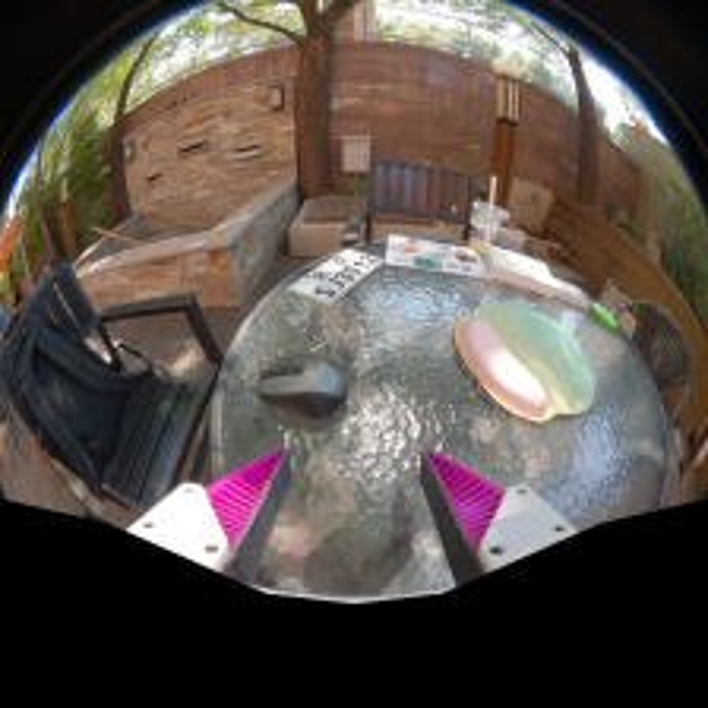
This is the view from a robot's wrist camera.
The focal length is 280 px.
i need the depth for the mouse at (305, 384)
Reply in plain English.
In camera coordinates, the mouse at (305, 384) has a depth of 25.8 centimetres.
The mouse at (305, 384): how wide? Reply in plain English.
The width of the mouse at (305, 384) is 5.7 centimetres.
